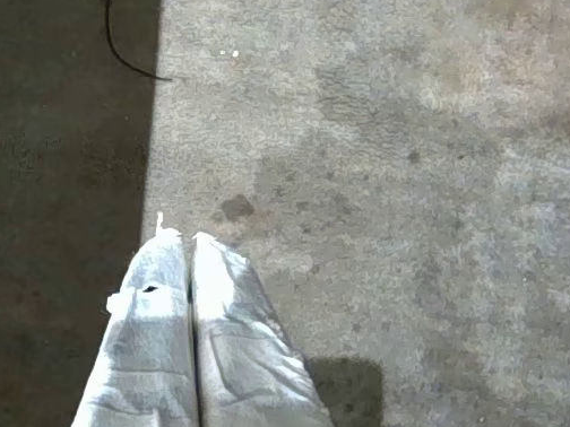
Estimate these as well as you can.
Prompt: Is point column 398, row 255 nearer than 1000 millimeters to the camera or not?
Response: Yes

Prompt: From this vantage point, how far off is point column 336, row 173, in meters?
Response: Approximately 0.586 meters

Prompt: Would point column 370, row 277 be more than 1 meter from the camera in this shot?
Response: No

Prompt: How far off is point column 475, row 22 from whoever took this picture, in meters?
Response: Approximately 0.616 meters

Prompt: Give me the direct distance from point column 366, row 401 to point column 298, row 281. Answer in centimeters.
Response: Approximately 10.8 centimeters

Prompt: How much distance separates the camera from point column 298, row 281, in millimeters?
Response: Approximately 576 millimeters

